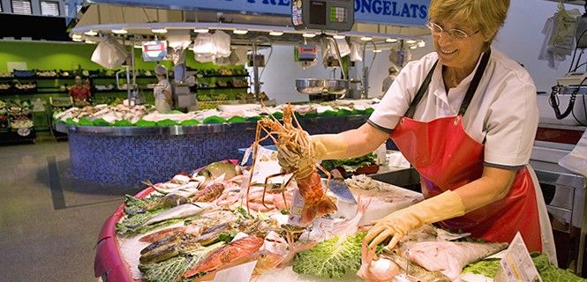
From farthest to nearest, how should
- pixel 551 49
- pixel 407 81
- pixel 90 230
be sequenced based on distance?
pixel 551 49, pixel 90 230, pixel 407 81

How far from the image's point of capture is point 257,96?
971 centimetres

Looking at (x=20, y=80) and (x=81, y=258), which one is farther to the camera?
(x=20, y=80)

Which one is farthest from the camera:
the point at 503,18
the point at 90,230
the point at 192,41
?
the point at 192,41

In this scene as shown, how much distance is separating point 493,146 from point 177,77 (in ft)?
23.5

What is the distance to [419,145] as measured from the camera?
1.82 metres

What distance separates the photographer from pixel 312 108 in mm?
7699

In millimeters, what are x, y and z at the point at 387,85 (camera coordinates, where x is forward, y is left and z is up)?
(11266, -2548, 1512)

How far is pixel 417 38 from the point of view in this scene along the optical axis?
9914 millimetres

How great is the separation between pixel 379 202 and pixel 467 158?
0.50m

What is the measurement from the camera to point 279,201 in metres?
2.13

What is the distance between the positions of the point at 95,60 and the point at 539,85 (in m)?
9.47

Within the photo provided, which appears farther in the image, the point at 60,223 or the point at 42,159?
the point at 42,159

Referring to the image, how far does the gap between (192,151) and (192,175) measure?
4.10 metres

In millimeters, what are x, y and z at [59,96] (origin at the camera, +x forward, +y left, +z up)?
(13945, 7811, 1489)

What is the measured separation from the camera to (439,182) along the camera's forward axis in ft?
5.94

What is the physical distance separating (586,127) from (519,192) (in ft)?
8.15

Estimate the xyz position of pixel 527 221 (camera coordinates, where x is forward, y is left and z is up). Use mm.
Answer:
(1763, -987, -341)

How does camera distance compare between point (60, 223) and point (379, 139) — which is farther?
point (60, 223)

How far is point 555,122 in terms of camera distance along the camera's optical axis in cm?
388

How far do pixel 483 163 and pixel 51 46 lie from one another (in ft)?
52.3

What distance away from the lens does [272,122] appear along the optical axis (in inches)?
57.3

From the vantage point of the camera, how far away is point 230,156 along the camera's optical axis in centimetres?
698
